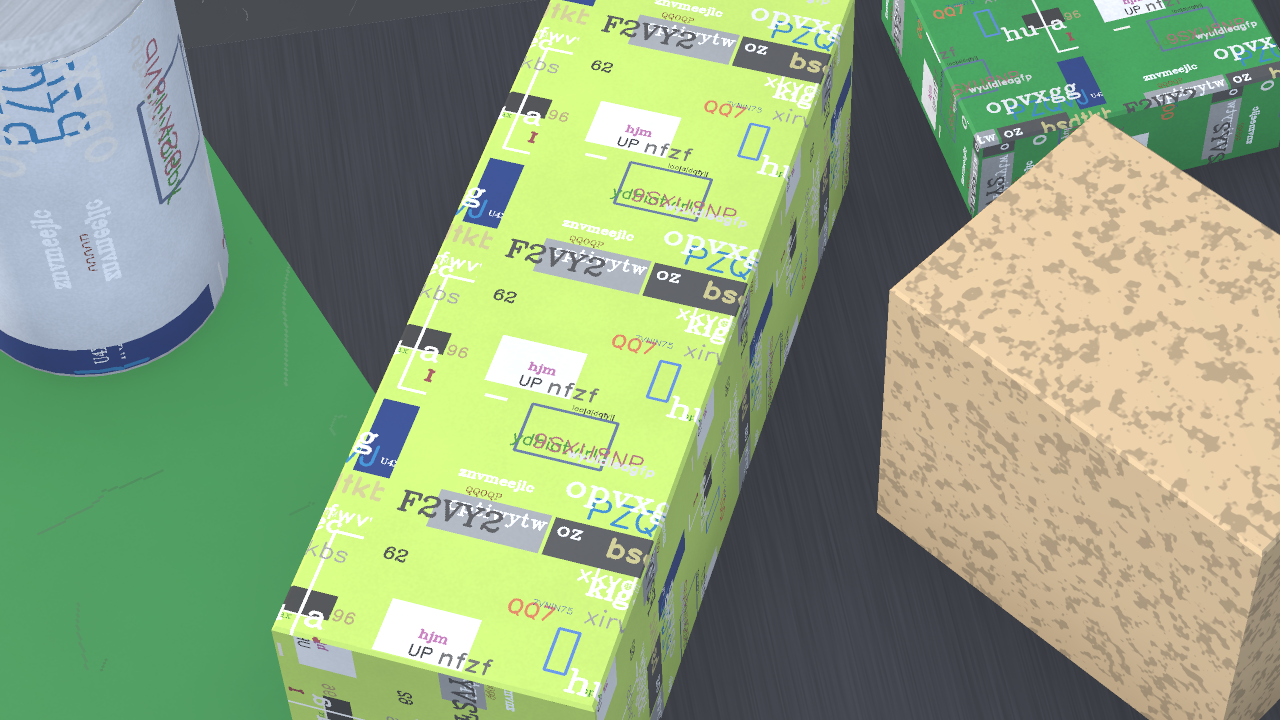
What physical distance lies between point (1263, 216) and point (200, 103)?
0.282 metres

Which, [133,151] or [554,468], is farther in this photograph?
[133,151]

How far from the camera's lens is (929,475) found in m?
0.712

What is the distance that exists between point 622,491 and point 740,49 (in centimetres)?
13.0

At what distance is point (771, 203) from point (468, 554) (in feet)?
0.380

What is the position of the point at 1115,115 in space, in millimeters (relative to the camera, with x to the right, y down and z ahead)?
(120, -62, 778)

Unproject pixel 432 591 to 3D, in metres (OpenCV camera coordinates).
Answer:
(-0.044, 0.049, 0.649)

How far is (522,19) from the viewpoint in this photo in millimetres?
844

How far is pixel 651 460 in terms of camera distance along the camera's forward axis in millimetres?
668

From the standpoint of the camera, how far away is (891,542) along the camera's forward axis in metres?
0.738

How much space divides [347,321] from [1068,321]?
0.204m

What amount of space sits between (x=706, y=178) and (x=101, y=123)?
0.455 ft

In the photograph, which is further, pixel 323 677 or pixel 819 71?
pixel 819 71

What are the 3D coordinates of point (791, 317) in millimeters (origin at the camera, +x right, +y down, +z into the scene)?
(37, -10, 764)

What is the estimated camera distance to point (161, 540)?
74.4 centimetres

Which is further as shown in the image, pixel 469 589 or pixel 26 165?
pixel 26 165

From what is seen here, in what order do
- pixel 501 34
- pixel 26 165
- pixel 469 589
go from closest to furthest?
1. pixel 469 589
2. pixel 26 165
3. pixel 501 34

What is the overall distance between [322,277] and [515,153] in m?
0.092

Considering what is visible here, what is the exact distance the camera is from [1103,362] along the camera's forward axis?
2.162ft

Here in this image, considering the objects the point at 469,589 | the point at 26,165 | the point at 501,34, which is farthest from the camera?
the point at 501,34

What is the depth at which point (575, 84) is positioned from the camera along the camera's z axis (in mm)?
734

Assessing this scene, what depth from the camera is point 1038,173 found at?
691 mm

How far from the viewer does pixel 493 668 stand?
2.091ft
